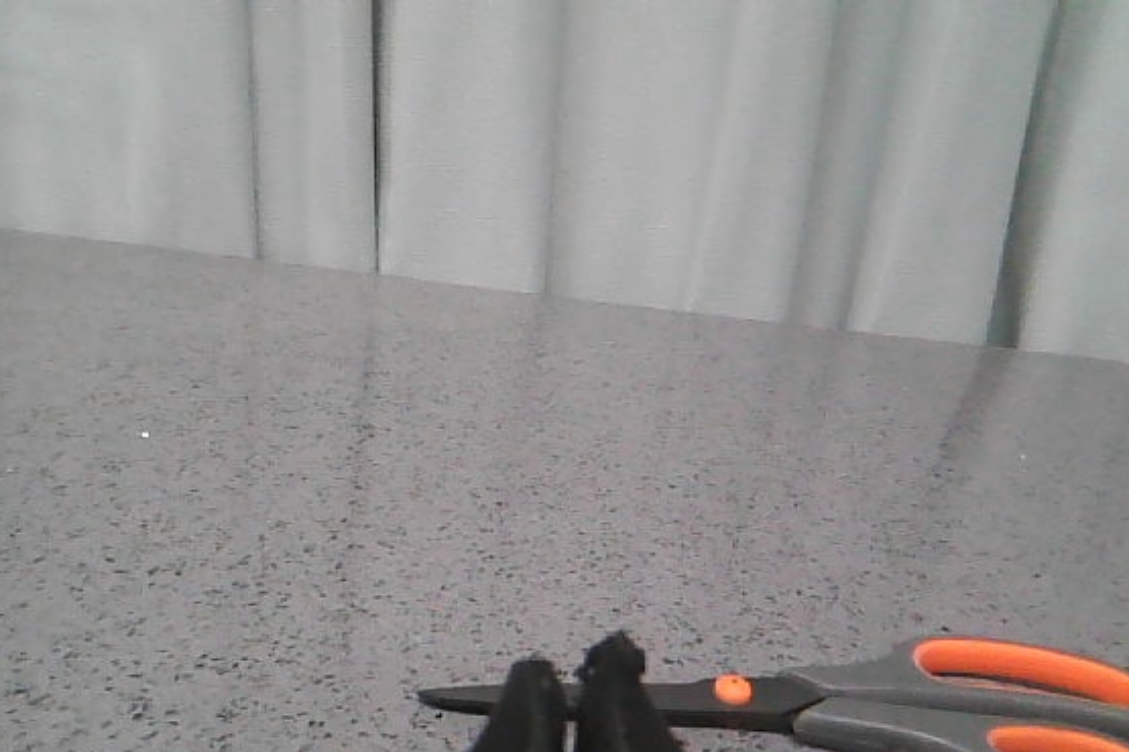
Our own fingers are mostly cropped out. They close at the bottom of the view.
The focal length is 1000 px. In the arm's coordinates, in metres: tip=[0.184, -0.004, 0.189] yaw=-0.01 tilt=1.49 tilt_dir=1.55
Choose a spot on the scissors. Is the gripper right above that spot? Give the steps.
Scissors: pixel (900, 714)
Going straight down, the gripper lands: below the picture
Offset right in the picture ≈ 0.097 m
Offset up in the picture ≈ 0.115 m
Picture right, in the arm's axes = (cos(yaw), sin(yaw)) = (cos(-0.01), sin(-0.01)) = (1.000, -0.010)
Picture up, in the arm's axes = (-sin(yaw), cos(yaw)) = (0.010, 1.000)
Move = offset right × picture right + offset up × picture up = 0.097 × (1.000, -0.010) + 0.115 × (0.010, 1.000) = (0.098, 0.114) m
Goal = tip + move = (0.184, -0.004) + (0.098, 0.114) = (0.282, 0.110) m
Distance to move = √(0.098² + 0.114²) = 0.150 m
Lined up (within 0.02 m)? 0.150 ≥ 0.02, so no
